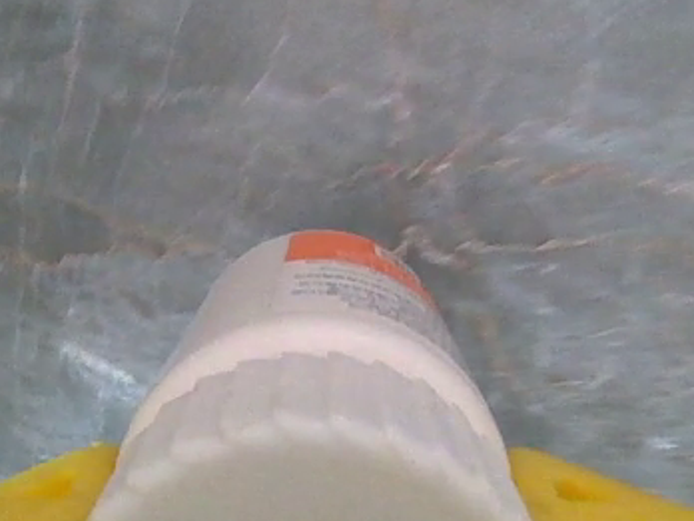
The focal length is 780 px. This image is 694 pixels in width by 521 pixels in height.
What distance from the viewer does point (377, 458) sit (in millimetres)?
63

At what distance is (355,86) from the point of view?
0.163 metres

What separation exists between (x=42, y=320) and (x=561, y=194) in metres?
0.119

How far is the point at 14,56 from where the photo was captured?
0.560 feet

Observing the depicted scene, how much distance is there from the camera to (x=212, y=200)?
17.1 cm

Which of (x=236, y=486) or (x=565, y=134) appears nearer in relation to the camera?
(x=236, y=486)

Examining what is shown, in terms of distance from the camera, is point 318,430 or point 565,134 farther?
point 565,134

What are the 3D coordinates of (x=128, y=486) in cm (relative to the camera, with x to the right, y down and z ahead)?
(-1.8, 1.8, 6.4)

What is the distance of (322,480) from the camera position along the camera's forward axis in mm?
63

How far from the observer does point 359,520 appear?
0.064 metres

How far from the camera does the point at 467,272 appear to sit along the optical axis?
0.167 metres

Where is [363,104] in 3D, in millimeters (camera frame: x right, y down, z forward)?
(4, -33, 164)

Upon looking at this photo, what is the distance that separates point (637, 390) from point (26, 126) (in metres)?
0.145

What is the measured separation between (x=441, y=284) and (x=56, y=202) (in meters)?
0.088

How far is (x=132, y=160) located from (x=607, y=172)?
10.2 centimetres

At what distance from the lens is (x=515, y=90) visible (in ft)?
0.524
